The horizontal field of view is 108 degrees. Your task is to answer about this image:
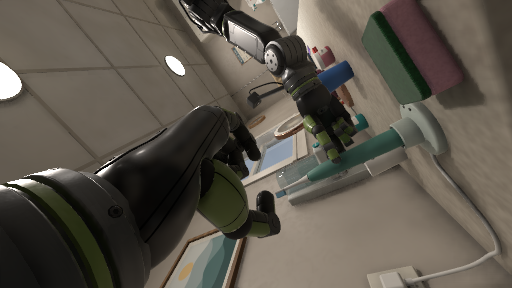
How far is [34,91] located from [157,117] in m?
0.780

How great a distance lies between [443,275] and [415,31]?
36.8cm

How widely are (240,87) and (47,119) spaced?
2735 millimetres

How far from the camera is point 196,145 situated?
97mm

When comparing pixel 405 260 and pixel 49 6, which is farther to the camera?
pixel 49 6

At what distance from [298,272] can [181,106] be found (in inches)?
82.72

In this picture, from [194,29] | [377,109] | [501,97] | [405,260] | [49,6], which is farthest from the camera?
[194,29]

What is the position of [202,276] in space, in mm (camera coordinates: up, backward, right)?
(-469, -661, -190)

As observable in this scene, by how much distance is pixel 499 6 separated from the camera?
0.116m

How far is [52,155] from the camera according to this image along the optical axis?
3.349ft

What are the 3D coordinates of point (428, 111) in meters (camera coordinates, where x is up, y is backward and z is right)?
(0.041, -0.237, 0.219)

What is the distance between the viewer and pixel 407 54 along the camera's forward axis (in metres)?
0.167

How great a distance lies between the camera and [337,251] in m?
0.458

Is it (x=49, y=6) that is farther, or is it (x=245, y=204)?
(x=49, y=6)

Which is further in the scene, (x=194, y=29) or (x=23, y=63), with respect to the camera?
(x=194, y=29)

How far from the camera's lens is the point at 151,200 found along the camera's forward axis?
68 millimetres

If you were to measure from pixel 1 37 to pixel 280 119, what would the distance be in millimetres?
2039

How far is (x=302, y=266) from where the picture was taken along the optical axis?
1.573 feet

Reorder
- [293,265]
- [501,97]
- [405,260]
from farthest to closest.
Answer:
[293,265], [405,260], [501,97]

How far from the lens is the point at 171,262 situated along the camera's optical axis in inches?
34.97

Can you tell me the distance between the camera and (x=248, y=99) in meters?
0.390

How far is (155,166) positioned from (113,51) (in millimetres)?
2253

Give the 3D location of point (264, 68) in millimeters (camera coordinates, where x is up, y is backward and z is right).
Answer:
(1325, -3277, 149)
